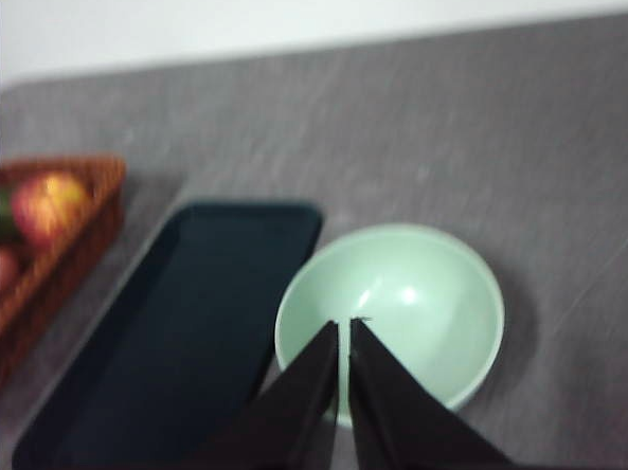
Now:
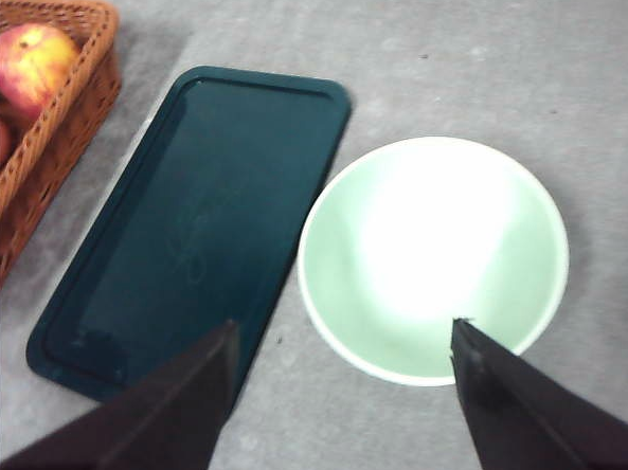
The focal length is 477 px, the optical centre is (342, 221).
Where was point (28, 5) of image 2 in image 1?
[48, 162]
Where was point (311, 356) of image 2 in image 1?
hidden
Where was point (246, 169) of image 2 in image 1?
[232, 277]
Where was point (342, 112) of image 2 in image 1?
[314, 225]
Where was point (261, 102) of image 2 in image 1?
[245, 223]
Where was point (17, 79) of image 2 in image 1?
[35, 215]
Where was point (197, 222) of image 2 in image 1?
[186, 326]
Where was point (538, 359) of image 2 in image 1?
[504, 413]
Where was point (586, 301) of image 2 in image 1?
[538, 357]
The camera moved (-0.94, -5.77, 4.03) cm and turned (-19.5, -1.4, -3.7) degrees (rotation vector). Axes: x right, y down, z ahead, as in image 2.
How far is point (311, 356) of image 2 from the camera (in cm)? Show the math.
Same point in image 1: hidden, so can't triangulate
Depth by eye ≈ 29.6 cm
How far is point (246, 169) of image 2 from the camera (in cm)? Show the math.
Same point in image 1: (232, 277)
Lens distortion: small
Without the rotation = (232, 277) rotated by (19.5, 1.4, 3.7) degrees = (244, 106)
Shift in y = 106 − 169 = -63 px
Pixels from centre = 106 − 221 = -115 px
Depth = (focal length × move down − pixels from centre × move ahead) ÷ shift = (477 × (-5.77) − (-115) × 4.03) ÷ (-63) = (-2752.29 − (-463.45)) ÷ (-63) = -2288.84 ÷ (-63) = 36.3 cm
